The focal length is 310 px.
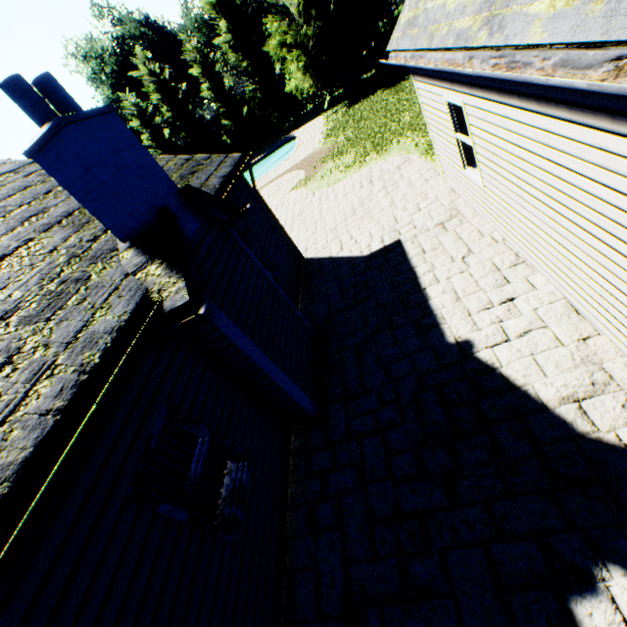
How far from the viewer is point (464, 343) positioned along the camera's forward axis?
5.02 meters

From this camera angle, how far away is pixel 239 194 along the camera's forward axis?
7965 mm

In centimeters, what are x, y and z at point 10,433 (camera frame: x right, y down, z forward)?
(-217, 86, 225)

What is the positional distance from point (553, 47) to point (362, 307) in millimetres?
5034

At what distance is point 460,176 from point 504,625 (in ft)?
24.6

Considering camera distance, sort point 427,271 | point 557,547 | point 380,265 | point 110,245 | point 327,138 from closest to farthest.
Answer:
point 557,547
point 110,245
point 427,271
point 380,265
point 327,138

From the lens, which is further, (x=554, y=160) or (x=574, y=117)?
(x=554, y=160)

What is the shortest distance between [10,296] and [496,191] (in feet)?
22.9

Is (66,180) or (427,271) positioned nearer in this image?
(66,180)

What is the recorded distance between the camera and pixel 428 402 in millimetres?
4668

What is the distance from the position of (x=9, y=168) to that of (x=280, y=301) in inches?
213

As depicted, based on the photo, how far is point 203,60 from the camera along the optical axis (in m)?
33.8

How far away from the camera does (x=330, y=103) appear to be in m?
29.6

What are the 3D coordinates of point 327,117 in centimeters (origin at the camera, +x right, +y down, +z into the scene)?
(121, -1672, 2669)

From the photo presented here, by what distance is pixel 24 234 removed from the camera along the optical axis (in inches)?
164

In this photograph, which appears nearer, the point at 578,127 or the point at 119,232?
the point at 578,127

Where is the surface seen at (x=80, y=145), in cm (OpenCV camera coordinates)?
(-242, -174, 326)

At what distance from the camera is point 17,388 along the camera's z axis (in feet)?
8.24

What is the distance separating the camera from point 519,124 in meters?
3.76

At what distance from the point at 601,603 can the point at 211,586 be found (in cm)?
352

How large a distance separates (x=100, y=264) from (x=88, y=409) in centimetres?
207

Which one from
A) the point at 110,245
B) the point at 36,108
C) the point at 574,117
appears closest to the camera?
the point at 574,117

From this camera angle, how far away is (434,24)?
189 inches
